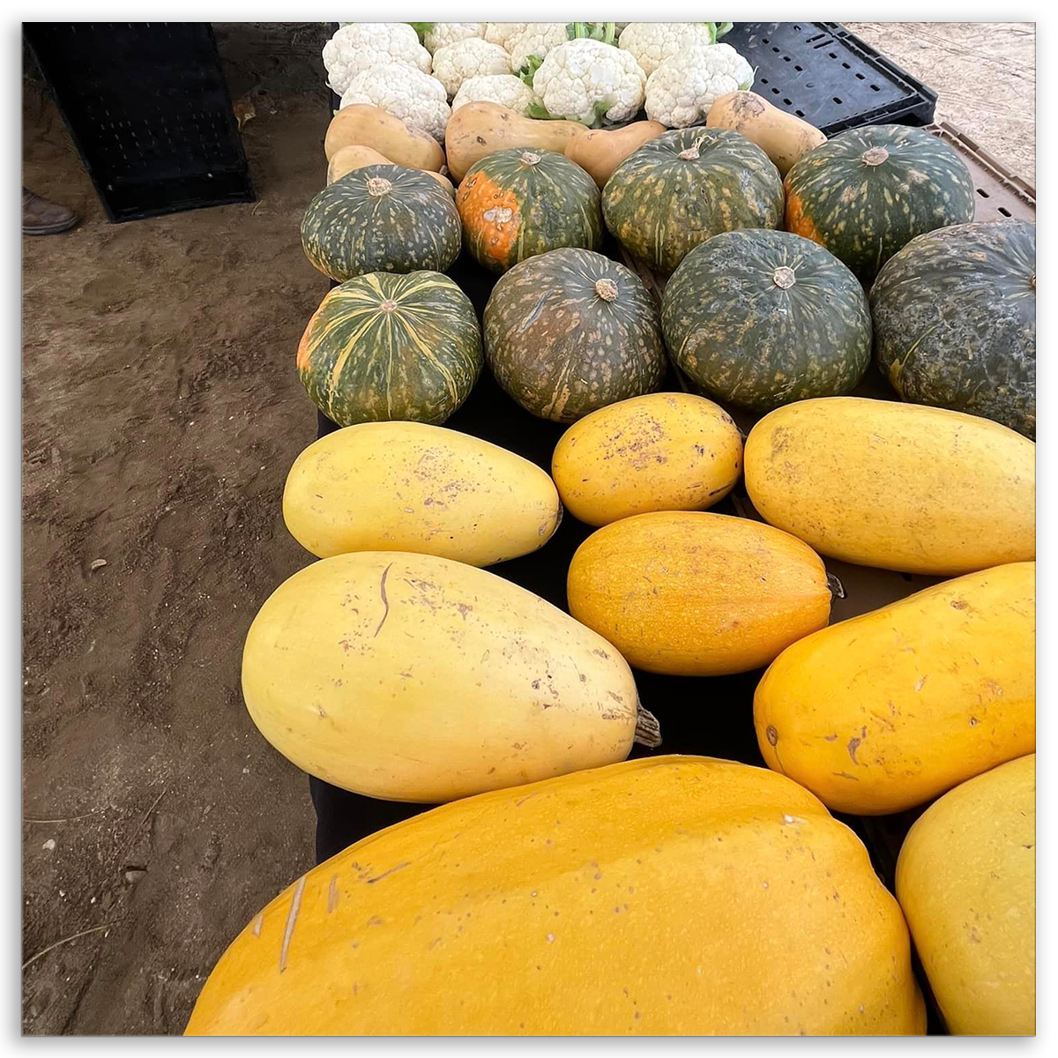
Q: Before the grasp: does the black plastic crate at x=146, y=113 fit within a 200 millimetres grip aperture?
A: no
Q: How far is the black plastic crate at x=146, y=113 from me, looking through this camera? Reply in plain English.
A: The black plastic crate at x=146, y=113 sits about 1774 millimetres away.
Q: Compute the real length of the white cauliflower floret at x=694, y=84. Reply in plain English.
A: Maybe 150 millimetres.
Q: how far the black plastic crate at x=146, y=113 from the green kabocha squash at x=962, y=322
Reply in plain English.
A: Roughly 1713 millimetres.
